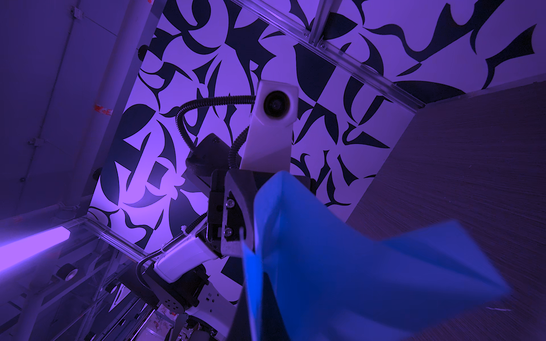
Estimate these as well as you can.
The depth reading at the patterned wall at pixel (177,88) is 75 cm.
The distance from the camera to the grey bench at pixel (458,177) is 37 cm.
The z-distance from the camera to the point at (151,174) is 81 cm.
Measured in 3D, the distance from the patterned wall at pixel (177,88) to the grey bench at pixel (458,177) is 87 cm.
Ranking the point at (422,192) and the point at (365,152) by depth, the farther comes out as the point at (365,152).
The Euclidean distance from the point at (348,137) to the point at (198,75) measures 61 cm.
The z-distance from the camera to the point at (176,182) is 80 cm.
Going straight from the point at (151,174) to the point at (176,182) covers 12 cm.
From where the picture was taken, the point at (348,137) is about 70 cm away.
